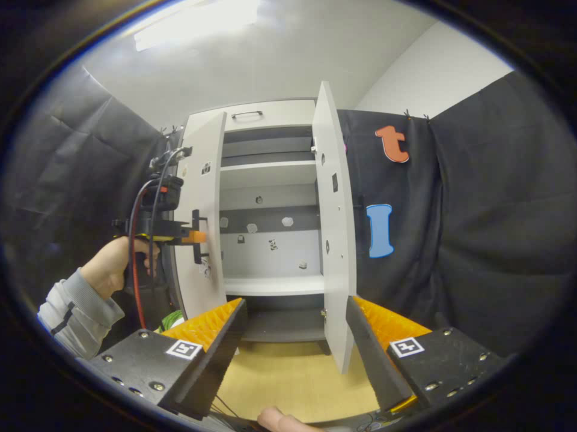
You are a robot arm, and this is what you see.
Input: Locate any cabinet shelves with one point.
Output: (269, 175)
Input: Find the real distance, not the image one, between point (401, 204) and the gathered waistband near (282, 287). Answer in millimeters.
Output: No gathered waistband visible.
